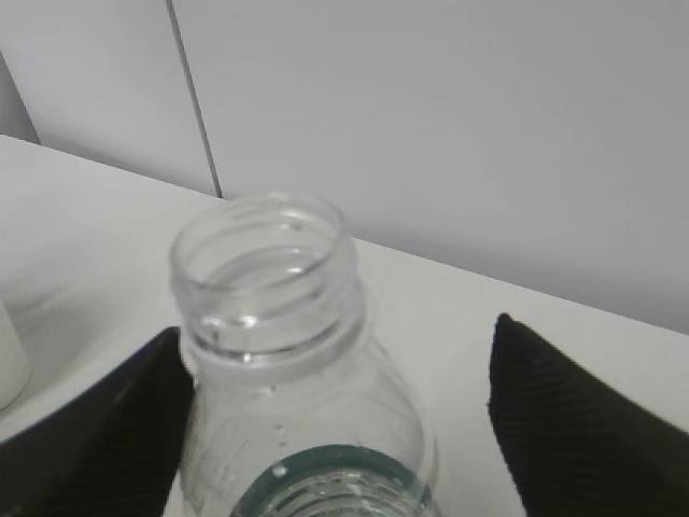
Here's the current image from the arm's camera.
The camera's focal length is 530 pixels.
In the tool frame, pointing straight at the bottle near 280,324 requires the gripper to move down.
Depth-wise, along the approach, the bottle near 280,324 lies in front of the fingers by 0.176 meters.
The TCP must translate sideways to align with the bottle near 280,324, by 0.035 meters to the left.
